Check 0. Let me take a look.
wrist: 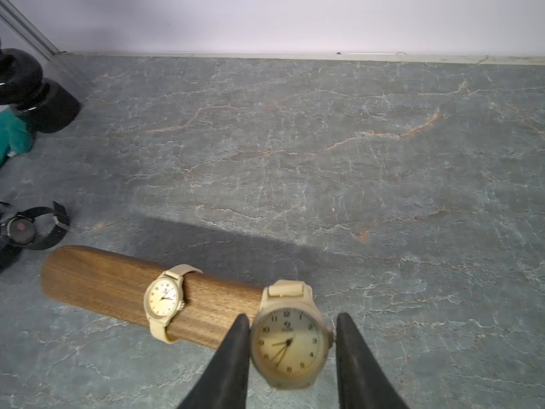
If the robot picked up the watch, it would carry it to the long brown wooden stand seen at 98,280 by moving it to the left in the frame.
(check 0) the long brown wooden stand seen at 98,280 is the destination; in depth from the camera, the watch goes farther
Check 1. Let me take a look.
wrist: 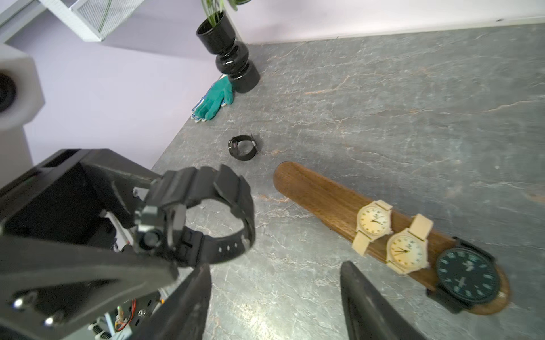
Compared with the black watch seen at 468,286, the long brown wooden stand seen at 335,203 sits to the left in the photo.
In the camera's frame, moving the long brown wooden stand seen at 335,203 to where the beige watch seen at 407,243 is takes 2.0 in right, 1.0 in down and 2.1 in back.
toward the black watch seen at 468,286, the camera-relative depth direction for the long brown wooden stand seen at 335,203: closer
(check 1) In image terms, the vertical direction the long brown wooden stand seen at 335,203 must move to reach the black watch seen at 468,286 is down.
